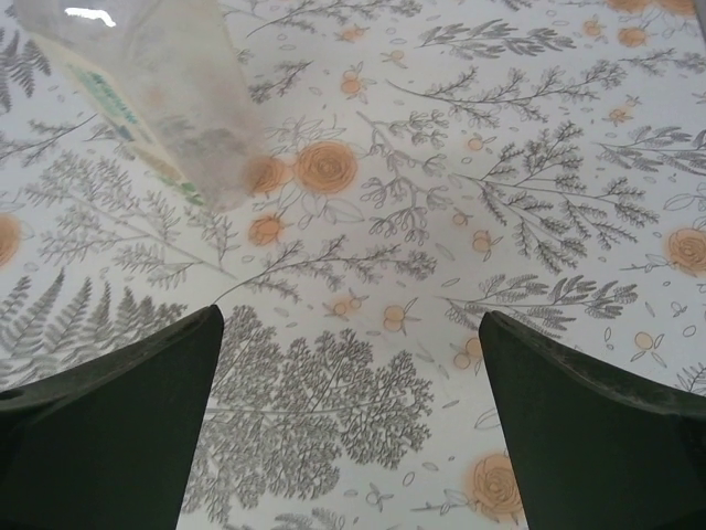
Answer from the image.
Input: From this vantage point, how far off is the spot at pixel (319, 101)? (Unit: cm) Format: JSON
Output: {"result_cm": 29.5}
Input: Find the distance between the taller bottle at (156, 101) and the camera. (Unit: cm) Format: JSON
Output: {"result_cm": 17.8}
Input: Pick the nearer of the spot at pixel (533, 371) and the spot at pixel (166, 173). Format: JSON
Output: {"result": "spot at pixel (533, 371)"}
Input: The spot at pixel (267, 80) is how far from the camera? (Unit: cm) Format: JSON
Output: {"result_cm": 30.3}
Input: What is the distance between the camera and the spot at pixel (199, 97)? (Unit: cm) Format: JSON
Output: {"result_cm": 19.7}
Input: Camera-to-spot at pixel (640, 313) range? (Unit: cm) Format: JSON
Output: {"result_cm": 23.8}
Input: Along the viewing direction, how far away is the spot at pixel (204, 166)? (Unit: cm) Format: JSON
Output: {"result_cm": 22.6}
